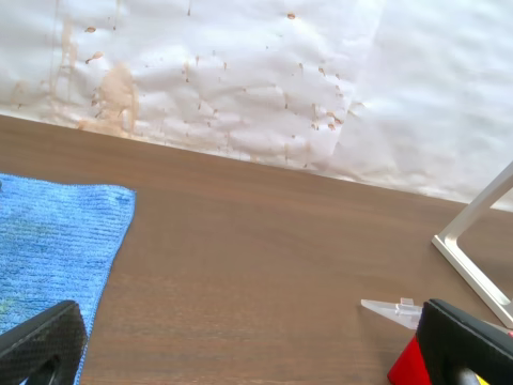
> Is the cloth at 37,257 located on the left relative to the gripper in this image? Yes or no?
yes
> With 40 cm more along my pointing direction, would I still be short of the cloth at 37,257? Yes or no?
no
